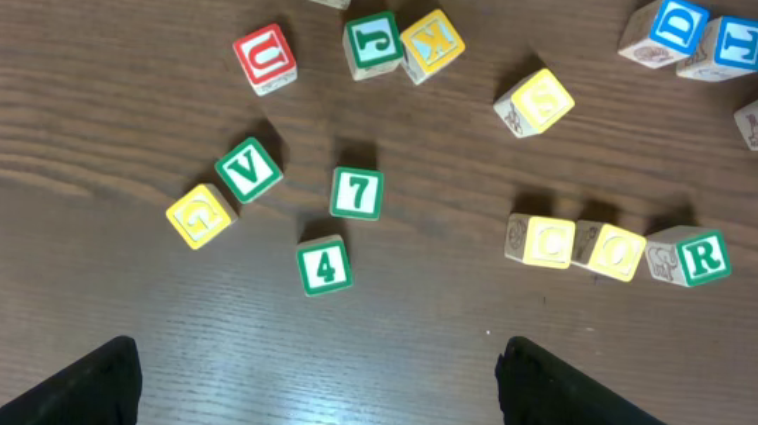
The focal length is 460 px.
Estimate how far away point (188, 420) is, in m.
0.31
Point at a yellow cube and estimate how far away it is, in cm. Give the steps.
Position in the image: (202, 216)
Opposite edges: (179, 231), (222, 199)
Span in pixels = sqrt((222 - 179)^2 + (231 - 199)^2) = 54 px
Actual span ≈ 3.3 cm
Depth = focal length * actual span / span in pixels = 460 * 3.3 / 54 = 28.1 cm
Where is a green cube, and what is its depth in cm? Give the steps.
Position in the image: (248, 170)
Opposite edges: (232, 149), (264, 191)
Span in pixels = sqrt((264 - 232)^2 + (191 - 149)^2) = 53 px
Actual span ≈ 3.2 cm
Depth = focal length * actual span / span in pixels = 460 * 3.2 / 53 = 27.8 cm
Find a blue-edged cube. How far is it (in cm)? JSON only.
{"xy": [665, 27], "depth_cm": 28.0}
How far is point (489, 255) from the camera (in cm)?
31.3
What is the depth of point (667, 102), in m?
0.31
